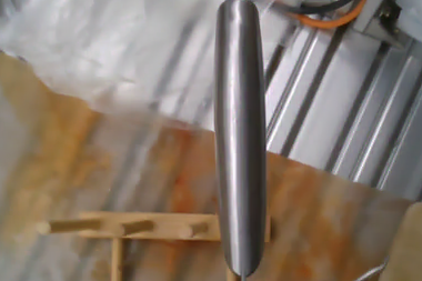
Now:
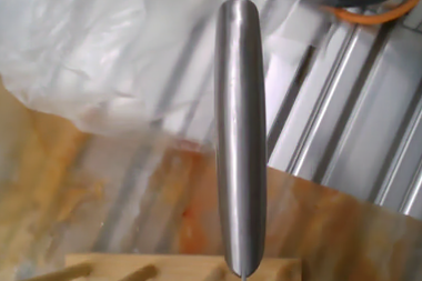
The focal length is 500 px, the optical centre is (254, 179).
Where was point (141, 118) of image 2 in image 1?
[142, 100]
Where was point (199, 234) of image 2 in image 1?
[188, 197]
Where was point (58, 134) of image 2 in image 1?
[73, 115]
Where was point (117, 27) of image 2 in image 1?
[124, 27]
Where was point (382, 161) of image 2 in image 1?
[337, 138]
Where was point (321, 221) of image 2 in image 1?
[287, 187]
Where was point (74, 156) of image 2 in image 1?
[87, 133]
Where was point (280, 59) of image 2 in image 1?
hidden
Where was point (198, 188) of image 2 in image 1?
[187, 160]
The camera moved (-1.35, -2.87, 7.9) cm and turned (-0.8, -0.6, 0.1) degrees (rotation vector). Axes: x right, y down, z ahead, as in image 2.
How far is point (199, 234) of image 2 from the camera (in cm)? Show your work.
Same point in image 1: (188, 197)
Lens distortion: small
Corrected for the turn = (188, 197) rotated by (0.8, 0.6, -0.1) degrees = (193, 190)
Shift in y = 190 - 234 = -44 px
Pixels from centre = 190 - 179 = 11 px
Depth = (focal length × move down - pixels from centre × move ahead) / shift = (500 × (-2.87) - 11 × 7.9) / (-44) = (-1435 - 86.9) / (-44) = -1521.9 / (-44) = 34.6 cm
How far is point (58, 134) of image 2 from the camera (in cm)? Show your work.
Same point in image 1: (73, 115)
Lens distortion: small
Corrected for the turn = (73, 115) rotated by (0.8, 0.6, -0.1) degrees = (78, 108)
Shift in y = 108 - 134 = -26 px
Pixels from centre = 108 - 179 = -71 px
Depth = (focal length × move down - pixels from centre × move ahead) / shift = (500 × (-2.87) - (-71) × 7.9) / (-26) = (-1435 - (-560.9)) / (-26) = -874.1 / (-26) = 33.6 cm
